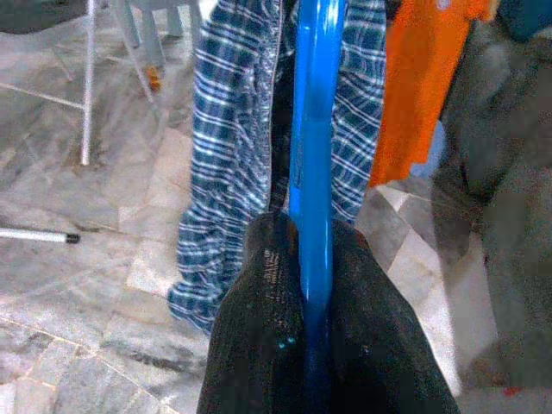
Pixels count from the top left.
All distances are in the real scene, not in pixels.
Say how far the spot at pixel [58, 40] is from the spot at pixel [169, 166]. No need to be exact. 47 centimeters
From the camera, how far is the spot at pixel [52, 329]? No need to be exact. 82 centimeters
Quick one: the spot at pixel [532, 128] nearer the lens than the spot at pixel [169, 166]? yes
